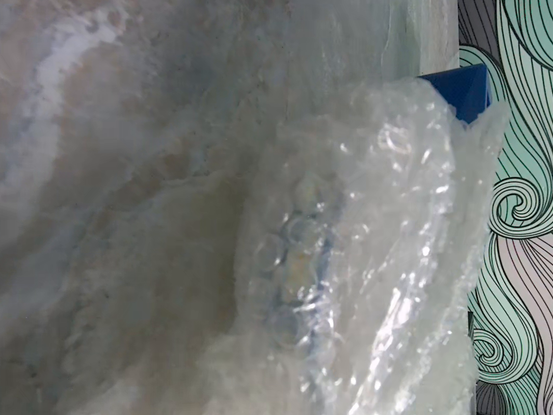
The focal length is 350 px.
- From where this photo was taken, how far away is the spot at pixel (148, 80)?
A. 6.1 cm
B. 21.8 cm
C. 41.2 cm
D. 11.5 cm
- D
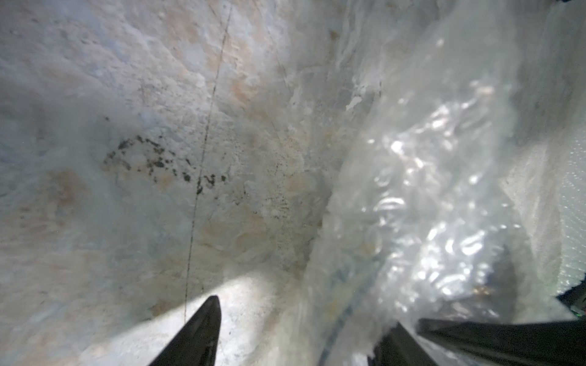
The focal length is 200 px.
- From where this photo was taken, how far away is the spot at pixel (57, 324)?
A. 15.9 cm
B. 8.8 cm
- B
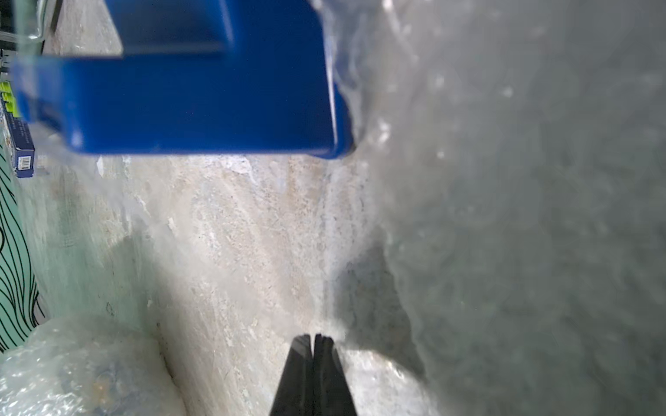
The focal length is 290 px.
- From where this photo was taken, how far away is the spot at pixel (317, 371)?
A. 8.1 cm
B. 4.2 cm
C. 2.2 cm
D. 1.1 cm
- A
